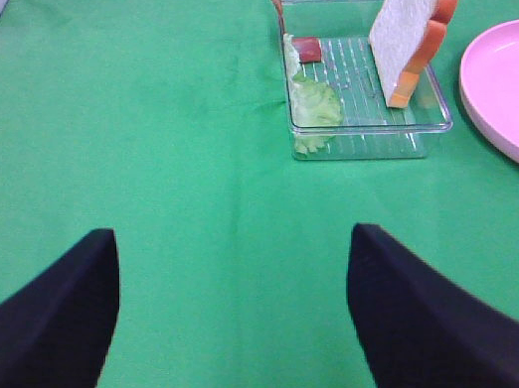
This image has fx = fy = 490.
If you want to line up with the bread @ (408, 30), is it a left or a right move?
right

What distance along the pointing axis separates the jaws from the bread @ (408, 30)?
0.343 m

